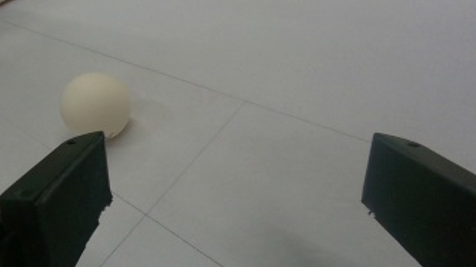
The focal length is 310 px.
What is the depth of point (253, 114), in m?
0.187
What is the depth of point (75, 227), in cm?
7.4
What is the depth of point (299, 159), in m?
0.160
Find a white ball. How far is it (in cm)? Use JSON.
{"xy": [95, 102], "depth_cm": 16.8}
